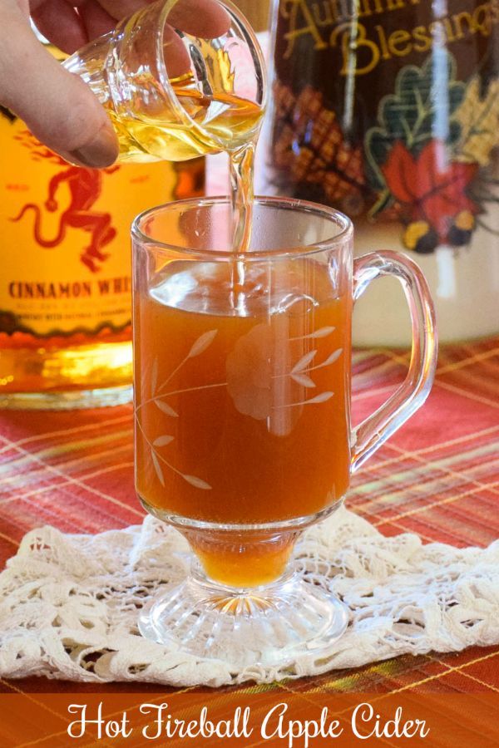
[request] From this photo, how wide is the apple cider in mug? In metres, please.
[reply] About 0.066 m across.
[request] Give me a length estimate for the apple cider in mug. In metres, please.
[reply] About 0.098 m, I think.
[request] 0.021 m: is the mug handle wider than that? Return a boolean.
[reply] True
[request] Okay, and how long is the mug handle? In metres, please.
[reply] Best guess, 0.073 m.
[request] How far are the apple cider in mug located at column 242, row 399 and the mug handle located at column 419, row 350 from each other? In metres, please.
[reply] About 0.077 m.
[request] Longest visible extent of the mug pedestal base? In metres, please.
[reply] It's about 0.068 m long.
